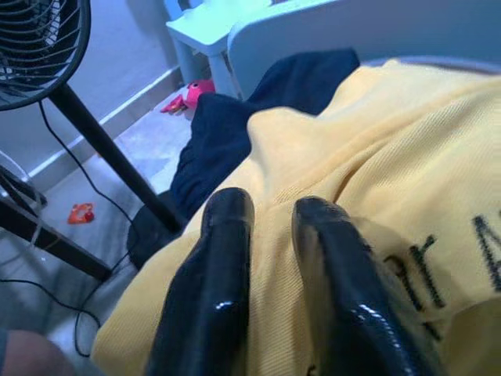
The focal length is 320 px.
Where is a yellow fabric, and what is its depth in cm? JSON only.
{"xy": [402, 149], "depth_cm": 11.0}
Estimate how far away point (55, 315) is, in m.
0.89
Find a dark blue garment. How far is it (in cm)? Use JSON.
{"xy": [301, 82], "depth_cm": 23.4}
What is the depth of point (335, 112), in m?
0.17
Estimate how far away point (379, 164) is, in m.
0.11
